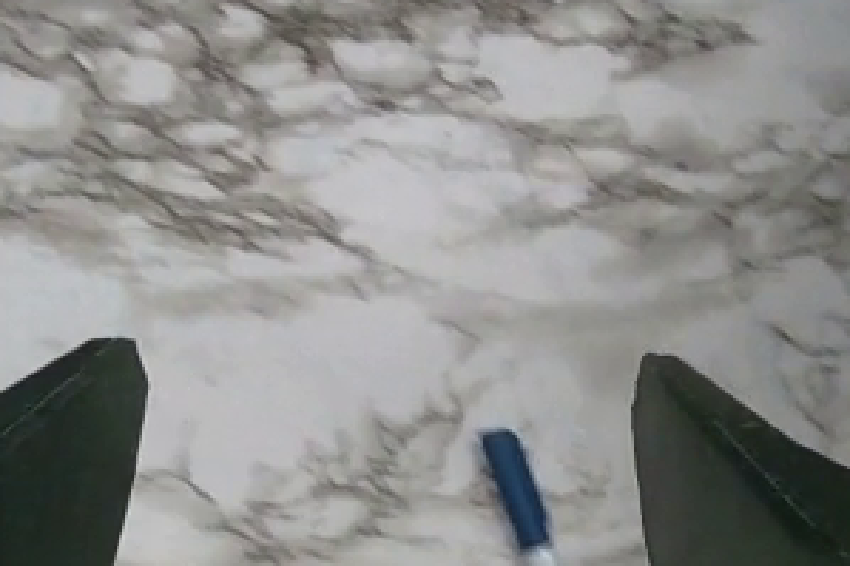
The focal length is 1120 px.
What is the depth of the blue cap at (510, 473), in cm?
36.4
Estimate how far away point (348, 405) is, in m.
0.379
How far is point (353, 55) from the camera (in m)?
0.436
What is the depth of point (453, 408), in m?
0.386
